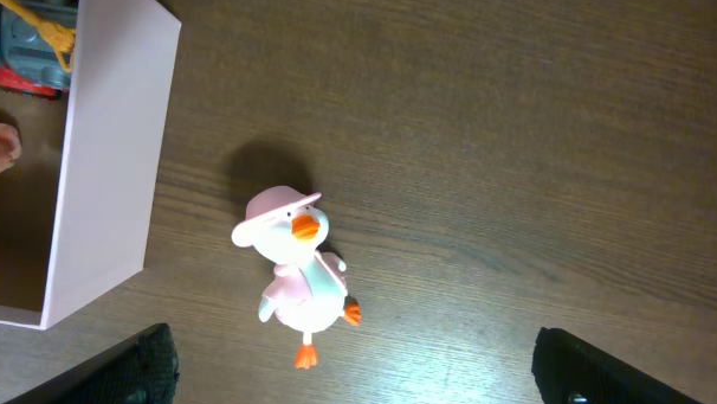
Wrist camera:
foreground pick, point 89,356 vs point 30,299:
point 30,299
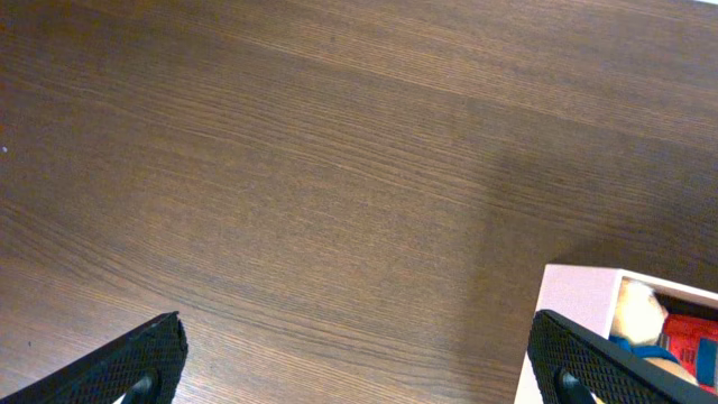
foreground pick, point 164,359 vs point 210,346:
point 164,359
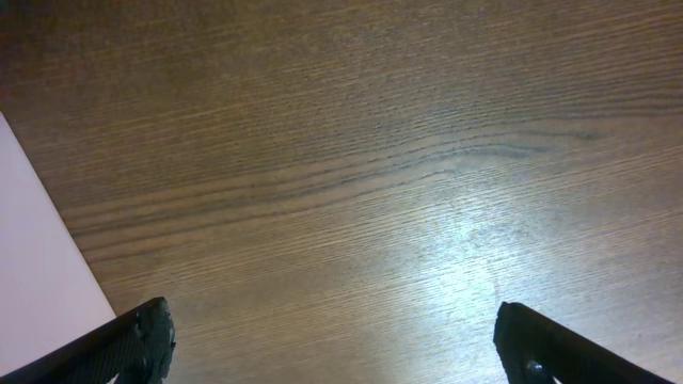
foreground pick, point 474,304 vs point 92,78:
point 92,78
